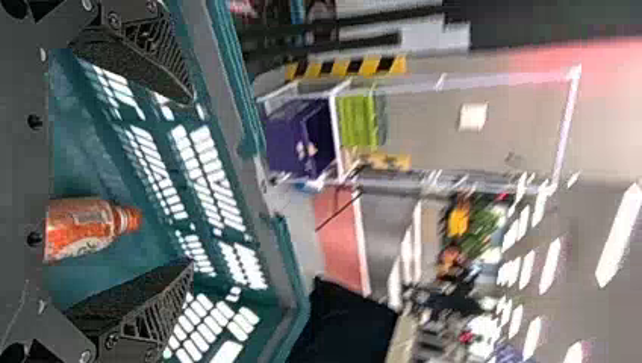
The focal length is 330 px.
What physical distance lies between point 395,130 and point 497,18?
1144 millimetres

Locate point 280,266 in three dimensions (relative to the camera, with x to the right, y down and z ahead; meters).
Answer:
(-0.052, 0.112, 0.424)

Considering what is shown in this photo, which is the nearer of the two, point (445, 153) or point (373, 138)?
point (373, 138)

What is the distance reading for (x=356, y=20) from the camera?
1.122 metres

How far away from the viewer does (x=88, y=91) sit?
16.03 inches

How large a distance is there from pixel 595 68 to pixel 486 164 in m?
0.674

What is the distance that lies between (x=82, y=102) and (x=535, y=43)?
122.7 centimetres

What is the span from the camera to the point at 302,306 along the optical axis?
458mm

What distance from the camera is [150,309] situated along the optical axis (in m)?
0.136

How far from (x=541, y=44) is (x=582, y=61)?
0.717 m

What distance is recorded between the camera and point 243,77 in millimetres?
303

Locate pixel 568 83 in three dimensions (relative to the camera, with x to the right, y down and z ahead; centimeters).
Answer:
(120.8, -47.1, 158.4)

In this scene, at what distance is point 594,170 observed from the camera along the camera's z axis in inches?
67.76

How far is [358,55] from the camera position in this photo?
6.562 feet

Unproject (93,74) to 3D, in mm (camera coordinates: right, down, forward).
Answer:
(-280, -130, 399)

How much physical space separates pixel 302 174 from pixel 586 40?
1322mm

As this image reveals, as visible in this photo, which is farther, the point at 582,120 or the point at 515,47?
the point at 582,120

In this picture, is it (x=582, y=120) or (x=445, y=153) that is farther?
(x=445, y=153)

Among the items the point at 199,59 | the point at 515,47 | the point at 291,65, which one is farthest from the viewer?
the point at 291,65

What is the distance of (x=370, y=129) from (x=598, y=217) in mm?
3353

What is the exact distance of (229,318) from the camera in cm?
47.3

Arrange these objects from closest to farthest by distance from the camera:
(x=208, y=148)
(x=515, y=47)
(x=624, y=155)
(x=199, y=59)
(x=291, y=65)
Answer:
1. (x=199, y=59)
2. (x=208, y=148)
3. (x=515, y=47)
4. (x=624, y=155)
5. (x=291, y=65)

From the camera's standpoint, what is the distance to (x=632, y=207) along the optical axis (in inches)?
121.47
